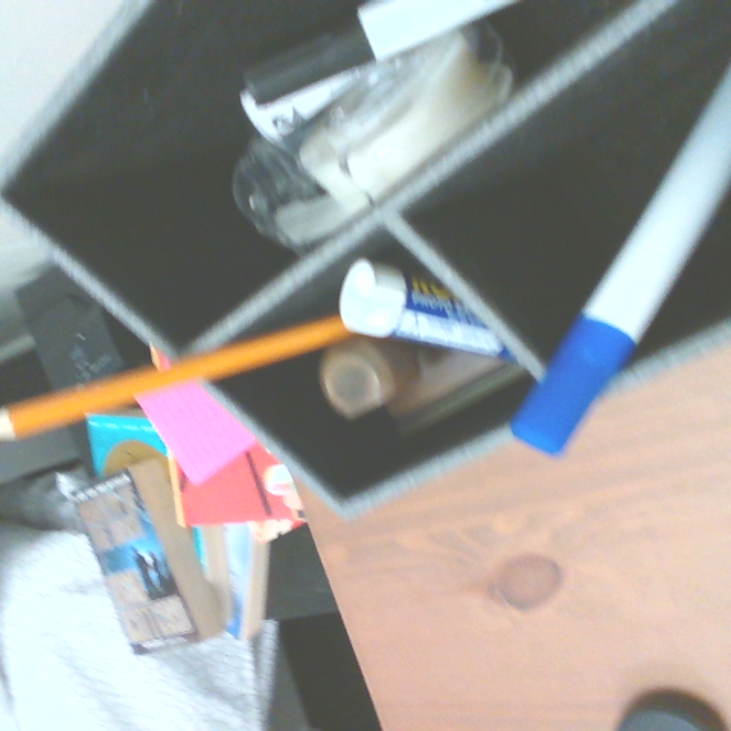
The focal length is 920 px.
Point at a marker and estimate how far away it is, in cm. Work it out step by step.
Position in the image: (669, 252)
Opposite edges: (634, 230), (686, 261)
Apparent size = √((686 − 634)² + (261 − 230)²) = 61 px
True size ≈ 1.3 cm
Distance = focal length × true size ÷ apparent size = 920 × 1.3 ÷ 61 = 19.6 cm
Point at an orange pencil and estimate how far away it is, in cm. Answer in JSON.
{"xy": [166, 375], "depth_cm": 23.9}
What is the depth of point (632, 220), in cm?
27.4
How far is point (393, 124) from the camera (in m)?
0.24
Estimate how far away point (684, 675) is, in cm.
31.2
